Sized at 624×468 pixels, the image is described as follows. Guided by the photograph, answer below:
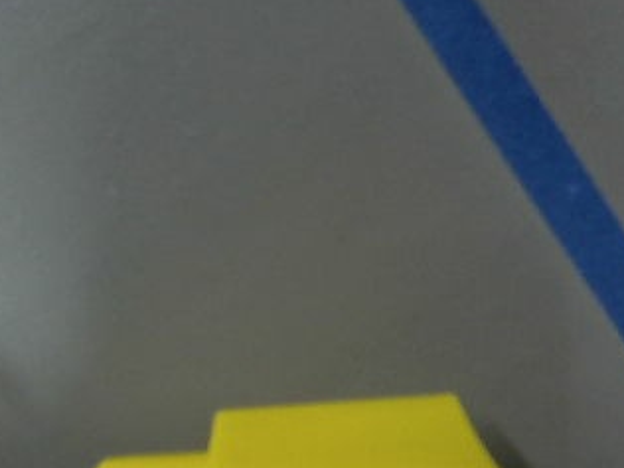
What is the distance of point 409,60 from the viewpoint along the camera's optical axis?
158 mm

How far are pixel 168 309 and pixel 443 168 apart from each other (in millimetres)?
53

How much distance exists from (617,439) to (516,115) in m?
0.061

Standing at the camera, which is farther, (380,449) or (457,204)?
(457,204)

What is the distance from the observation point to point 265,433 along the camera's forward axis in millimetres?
139

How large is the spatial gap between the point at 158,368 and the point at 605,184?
0.271 ft

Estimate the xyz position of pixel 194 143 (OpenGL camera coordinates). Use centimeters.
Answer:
(-2.0, 1.5, -15.6)

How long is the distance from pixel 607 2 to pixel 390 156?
0.139 ft

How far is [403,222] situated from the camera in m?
0.161

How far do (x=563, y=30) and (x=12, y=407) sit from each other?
4.50 inches

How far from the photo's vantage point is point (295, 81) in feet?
0.513

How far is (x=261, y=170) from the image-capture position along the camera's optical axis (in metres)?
0.158

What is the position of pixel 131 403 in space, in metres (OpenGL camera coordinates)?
(-0.032, -0.030, -0.160)

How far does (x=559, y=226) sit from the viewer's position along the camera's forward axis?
163 mm

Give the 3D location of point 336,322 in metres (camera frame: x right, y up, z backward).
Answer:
(0.004, -0.016, -0.162)

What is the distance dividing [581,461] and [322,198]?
6.7 centimetres

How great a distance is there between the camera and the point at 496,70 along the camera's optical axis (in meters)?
0.159

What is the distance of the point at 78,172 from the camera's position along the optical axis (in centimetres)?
15.5

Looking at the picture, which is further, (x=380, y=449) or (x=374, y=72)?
(x=374, y=72)

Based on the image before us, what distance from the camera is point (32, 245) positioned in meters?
0.156

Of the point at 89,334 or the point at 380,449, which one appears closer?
the point at 380,449
